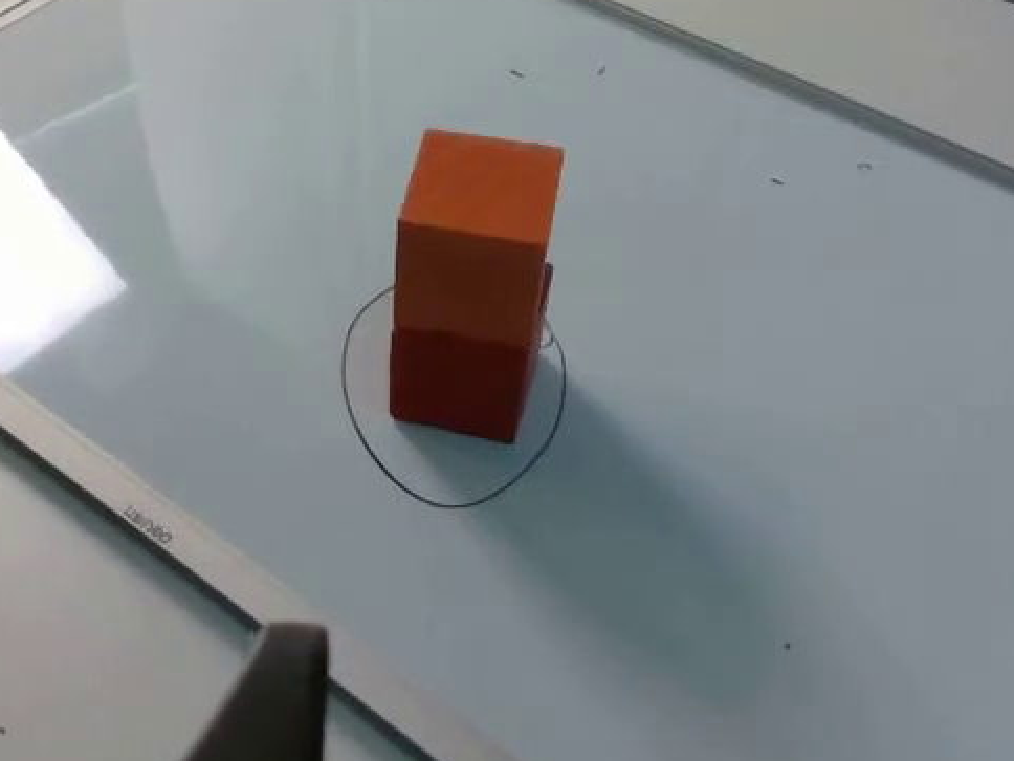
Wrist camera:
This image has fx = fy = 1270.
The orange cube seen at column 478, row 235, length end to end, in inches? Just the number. 2.7
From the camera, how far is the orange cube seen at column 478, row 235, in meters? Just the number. 0.408
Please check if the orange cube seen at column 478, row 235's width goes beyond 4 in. no
